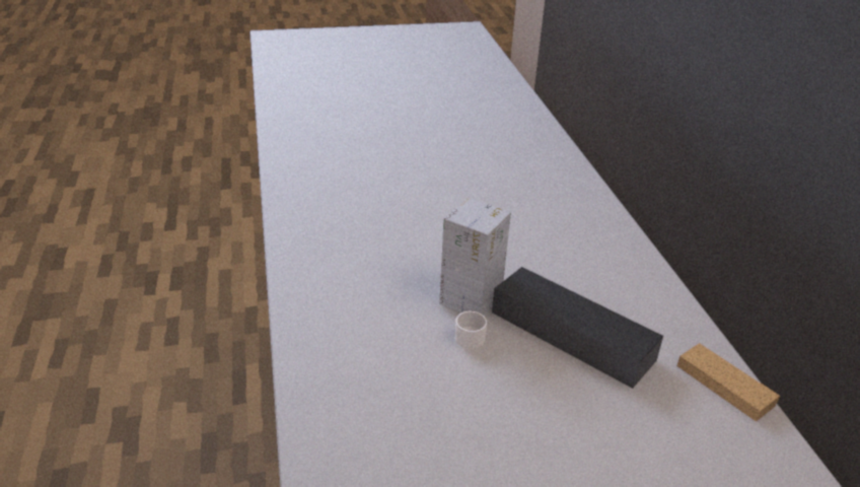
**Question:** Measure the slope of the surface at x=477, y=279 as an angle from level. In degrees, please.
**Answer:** 90

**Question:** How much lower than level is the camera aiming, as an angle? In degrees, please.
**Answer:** 35

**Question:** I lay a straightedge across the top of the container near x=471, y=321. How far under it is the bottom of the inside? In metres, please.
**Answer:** 0.026

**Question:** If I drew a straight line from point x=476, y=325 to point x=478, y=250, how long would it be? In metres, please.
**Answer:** 0.110

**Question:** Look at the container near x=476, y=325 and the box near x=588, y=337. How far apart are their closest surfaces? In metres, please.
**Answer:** 0.042

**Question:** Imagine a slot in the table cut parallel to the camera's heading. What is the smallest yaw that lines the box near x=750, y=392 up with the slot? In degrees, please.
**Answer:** 39

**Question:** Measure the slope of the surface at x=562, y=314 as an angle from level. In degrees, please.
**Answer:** 0

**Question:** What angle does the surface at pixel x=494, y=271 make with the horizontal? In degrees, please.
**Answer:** 90

